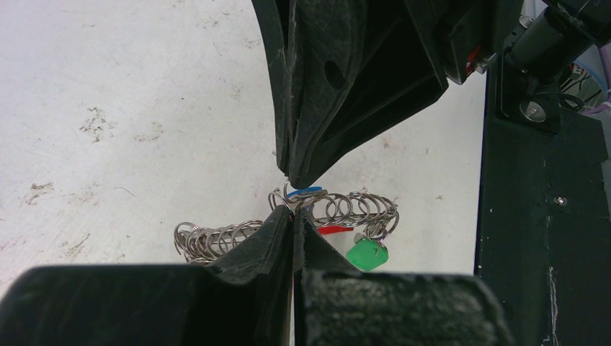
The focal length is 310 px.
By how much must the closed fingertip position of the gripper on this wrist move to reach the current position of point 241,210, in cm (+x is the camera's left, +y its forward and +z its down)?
(4.6, 10.6, 1.0)

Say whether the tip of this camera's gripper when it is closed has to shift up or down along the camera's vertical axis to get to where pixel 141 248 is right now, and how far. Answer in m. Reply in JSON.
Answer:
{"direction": "down", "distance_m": 0.037}

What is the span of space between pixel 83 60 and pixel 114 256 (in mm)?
202

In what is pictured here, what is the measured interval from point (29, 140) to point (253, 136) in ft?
0.608

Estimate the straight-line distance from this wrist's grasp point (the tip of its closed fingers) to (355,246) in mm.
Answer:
122

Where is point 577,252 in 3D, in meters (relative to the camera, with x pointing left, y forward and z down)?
(-0.247, 0.278, 0.068)

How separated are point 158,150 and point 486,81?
37.2cm

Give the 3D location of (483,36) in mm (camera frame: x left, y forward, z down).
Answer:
(-58, 100, -46)

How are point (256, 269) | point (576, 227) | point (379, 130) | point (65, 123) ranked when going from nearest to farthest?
point (256, 269)
point (379, 130)
point (65, 123)
point (576, 227)

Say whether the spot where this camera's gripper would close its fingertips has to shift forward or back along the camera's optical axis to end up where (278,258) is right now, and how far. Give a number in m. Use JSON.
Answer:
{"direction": "back", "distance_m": 0.060}

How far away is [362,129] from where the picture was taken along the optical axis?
13.8 cm

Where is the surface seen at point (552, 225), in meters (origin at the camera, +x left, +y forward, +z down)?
(-0.233, 0.288, 0.046)

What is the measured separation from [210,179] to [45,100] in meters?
0.168

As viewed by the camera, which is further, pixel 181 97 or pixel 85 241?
pixel 181 97

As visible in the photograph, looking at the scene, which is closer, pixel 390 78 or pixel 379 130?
pixel 390 78

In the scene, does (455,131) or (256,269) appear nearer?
(256,269)

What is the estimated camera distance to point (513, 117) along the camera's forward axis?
1.111 feet

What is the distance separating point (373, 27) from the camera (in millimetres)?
78

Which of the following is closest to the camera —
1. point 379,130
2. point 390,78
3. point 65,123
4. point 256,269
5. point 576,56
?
point 256,269

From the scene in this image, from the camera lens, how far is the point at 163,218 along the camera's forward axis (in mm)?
244

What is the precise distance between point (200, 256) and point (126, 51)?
0.746ft

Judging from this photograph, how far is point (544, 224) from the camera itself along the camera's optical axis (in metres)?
0.288

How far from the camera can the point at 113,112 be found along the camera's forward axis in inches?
11.01

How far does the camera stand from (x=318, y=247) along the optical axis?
0.305ft

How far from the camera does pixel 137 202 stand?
0.247 meters

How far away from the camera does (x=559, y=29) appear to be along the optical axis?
322 millimetres

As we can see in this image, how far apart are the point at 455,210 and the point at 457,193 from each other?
18 mm
